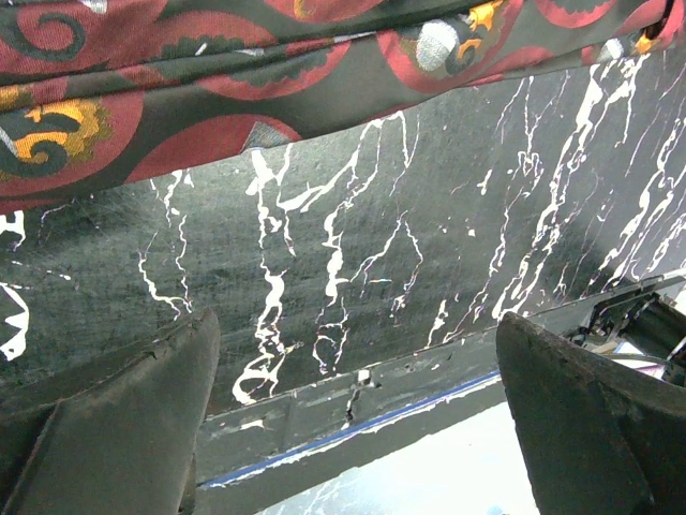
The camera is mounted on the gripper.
Answer this for the image: the spot at pixel (199, 98) closer to the camera than the spot at pixel (449, 299)?

Yes

Answer this for the image: the spot at pixel (349, 388) closer to the camera than the spot at pixel (170, 470)?

No

Answer this for the image: the spot at pixel (460, 96) closer to the camera than the spot at pixel (131, 194)?

No

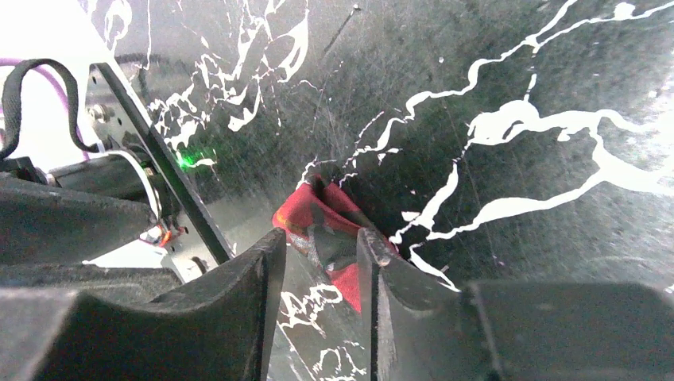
Answer this for the image: the spot at pixel (139, 64) closer to the camera than the spot at pixel (324, 294)?

No

Answer this for the image: the spot at pixel (438, 366) closer to the camera than the spot at pixel (299, 336)?

Yes

Answer this for the image: the spot at pixel (191, 332) closer to the camera than the spot at pixel (544, 245)?

Yes

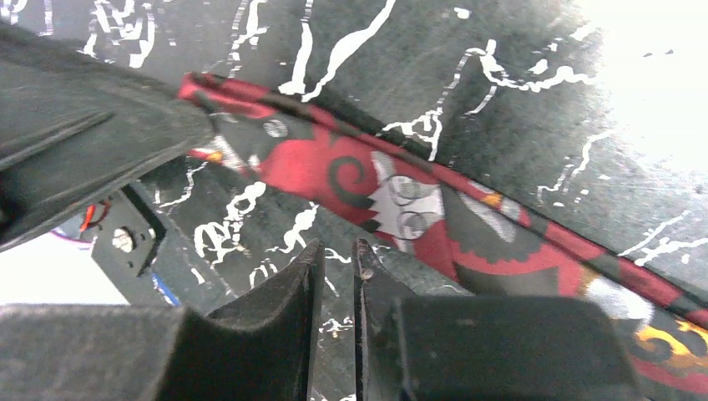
Answer this for the image: the spot at pixel (225, 219) closer to the camera than the spot at pixel (582, 351)?

No

Answer this for the image: the spot at pixel (49, 381) closer to the camera than the spot at pixel (83, 242)?

Yes

Answer this for the image: the spot at pixel (360, 72) closer to the camera than the spot at pixel (529, 94)?

No

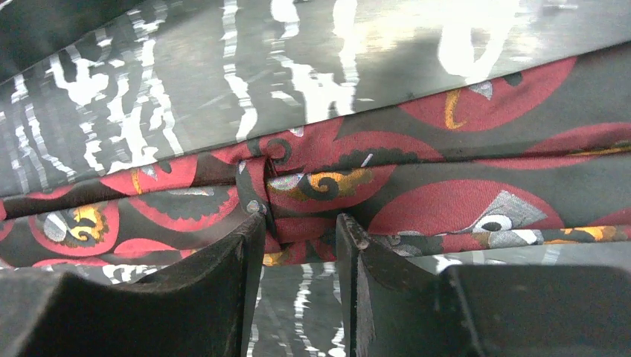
Answer this for the image: the spot at pixel (141, 215) closer to the camera than the spot at pixel (414, 272)?

No

Answer this for the image: the spot at pixel (397, 306) closer to the camera than the spot at pixel (197, 203)?

Yes

Answer this for the image: the spot at pixel (459, 94) closer to the camera than the spot at pixel (103, 129)?

Yes

